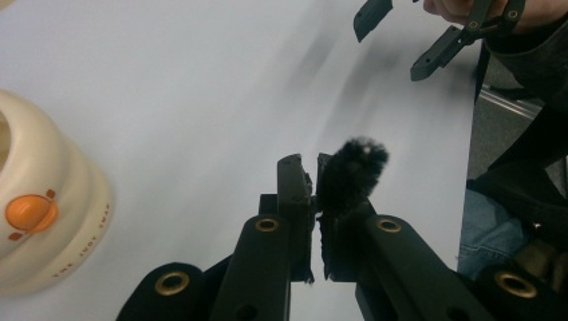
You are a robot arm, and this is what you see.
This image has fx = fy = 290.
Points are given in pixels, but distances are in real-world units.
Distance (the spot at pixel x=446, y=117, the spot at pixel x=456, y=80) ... 6.2 centimeters
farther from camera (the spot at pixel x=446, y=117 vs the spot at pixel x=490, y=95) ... the spot at pixel x=490, y=95
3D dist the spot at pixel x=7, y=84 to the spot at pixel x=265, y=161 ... 24.1 centimeters
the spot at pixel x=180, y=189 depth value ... 24.1 centimeters
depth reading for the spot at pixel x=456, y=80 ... 35.2 centimeters
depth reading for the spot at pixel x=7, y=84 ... 25.9 centimeters
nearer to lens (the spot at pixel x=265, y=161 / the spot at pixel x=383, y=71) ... the spot at pixel x=265, y=161
